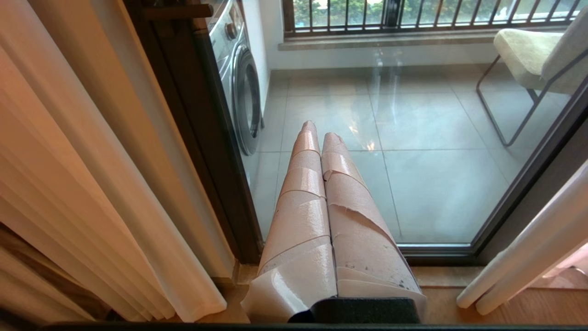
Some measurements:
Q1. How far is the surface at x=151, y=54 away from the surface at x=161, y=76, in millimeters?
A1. 48

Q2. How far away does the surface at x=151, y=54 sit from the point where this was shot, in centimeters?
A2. 60.9

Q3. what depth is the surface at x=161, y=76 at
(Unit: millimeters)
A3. 643

